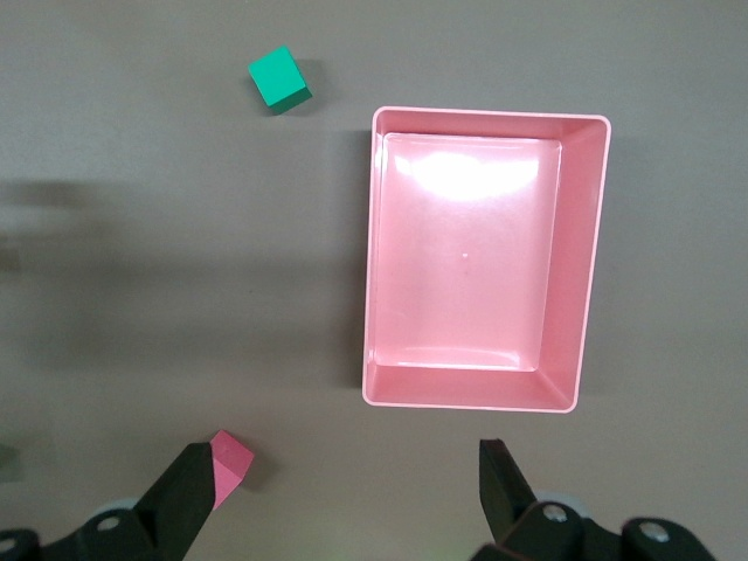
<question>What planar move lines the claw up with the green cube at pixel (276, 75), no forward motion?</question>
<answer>9.5 cm left; 24.7 cm up</answer>
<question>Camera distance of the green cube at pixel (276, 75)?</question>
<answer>approx. 49.3 cm</answer>
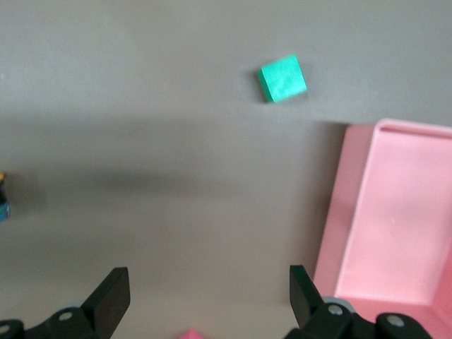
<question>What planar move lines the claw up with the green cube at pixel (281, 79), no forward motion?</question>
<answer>8.4 cm right; 15.6 cm up</answer>
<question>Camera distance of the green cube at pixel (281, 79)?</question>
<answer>approx. 35.9 cm</answer>
